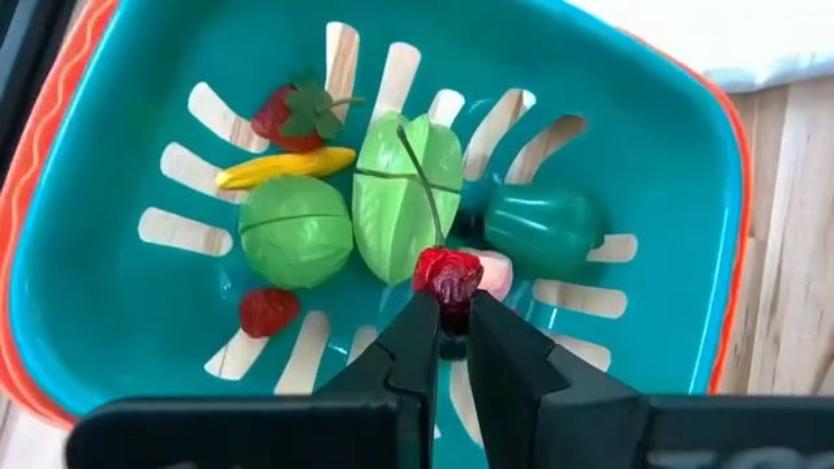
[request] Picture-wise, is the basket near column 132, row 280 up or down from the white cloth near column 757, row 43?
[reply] Down
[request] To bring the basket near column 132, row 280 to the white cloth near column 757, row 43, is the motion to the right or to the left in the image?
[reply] Right
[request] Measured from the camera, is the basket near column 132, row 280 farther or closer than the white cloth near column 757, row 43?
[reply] Closer
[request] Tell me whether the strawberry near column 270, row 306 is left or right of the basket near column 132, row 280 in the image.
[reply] Right
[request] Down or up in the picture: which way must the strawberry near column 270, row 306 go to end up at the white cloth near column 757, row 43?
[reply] Up
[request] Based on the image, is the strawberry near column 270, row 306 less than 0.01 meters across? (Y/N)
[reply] N
